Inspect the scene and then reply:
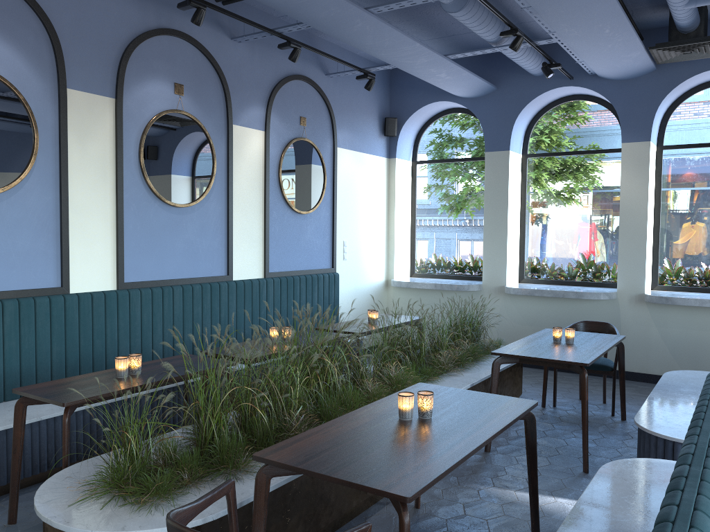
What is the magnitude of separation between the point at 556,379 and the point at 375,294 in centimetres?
311

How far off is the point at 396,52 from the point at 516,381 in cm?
335

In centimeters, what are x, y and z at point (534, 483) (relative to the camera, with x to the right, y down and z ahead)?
(95, 115, 324)

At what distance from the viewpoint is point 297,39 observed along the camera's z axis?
6.78 metres

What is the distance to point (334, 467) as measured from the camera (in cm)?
228

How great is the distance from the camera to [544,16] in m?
5.06

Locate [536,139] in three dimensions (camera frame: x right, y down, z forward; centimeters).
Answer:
(234, -163, 794)

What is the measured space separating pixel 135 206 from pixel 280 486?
10.1 ft

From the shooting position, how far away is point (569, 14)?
4.86 metres

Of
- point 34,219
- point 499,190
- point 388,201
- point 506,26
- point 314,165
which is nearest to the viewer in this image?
point 34,219

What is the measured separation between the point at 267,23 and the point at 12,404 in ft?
14.2

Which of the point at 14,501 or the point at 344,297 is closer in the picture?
the point at 14,501

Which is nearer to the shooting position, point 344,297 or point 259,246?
point 259,246

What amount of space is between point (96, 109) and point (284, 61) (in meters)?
2.44

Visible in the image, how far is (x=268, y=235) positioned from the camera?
6472 mm

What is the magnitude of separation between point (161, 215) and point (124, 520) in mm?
3317

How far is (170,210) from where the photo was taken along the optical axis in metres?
5.40

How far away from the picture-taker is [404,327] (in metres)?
4.65

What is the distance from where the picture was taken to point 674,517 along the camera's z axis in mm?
1483

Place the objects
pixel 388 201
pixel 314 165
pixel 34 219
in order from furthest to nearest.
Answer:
pixel 388 201 → pixel 314 165 → pixel 34 219

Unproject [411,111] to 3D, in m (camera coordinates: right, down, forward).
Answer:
(0.77, -2.10, 8.35)

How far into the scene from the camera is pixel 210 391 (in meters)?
2.99

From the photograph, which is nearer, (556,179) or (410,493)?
(410,493)
